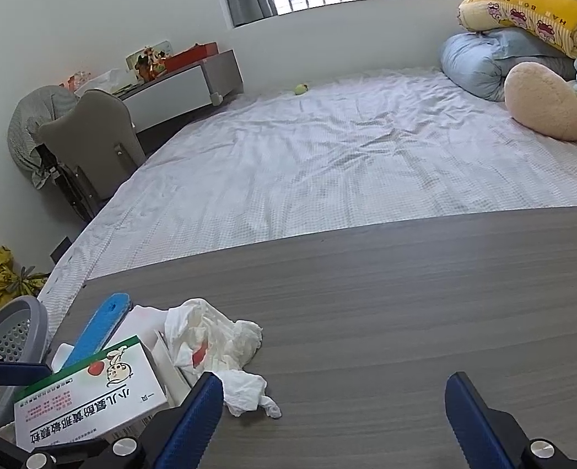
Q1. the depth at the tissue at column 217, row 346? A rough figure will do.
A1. roughly 22cm

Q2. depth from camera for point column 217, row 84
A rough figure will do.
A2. roughly 137cm

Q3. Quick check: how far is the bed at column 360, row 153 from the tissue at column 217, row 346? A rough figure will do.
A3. roughly 57cm

